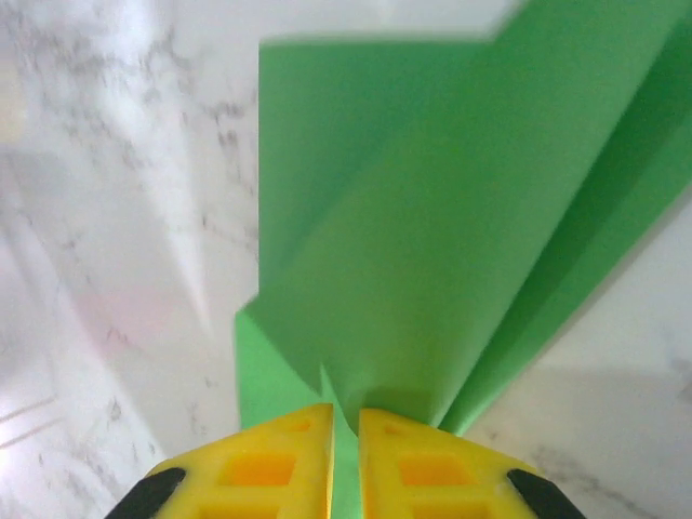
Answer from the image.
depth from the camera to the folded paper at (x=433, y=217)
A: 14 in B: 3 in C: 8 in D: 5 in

B

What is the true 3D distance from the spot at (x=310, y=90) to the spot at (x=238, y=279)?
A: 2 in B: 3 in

A

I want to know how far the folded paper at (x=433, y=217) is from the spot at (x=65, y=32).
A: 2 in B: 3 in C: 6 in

C

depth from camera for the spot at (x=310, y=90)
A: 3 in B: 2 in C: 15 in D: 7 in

A

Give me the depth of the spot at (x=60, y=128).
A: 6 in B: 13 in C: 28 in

A

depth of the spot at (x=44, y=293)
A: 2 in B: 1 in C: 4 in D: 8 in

D

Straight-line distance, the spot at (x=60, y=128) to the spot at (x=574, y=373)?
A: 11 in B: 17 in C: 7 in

C

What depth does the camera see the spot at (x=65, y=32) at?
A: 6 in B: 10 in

A

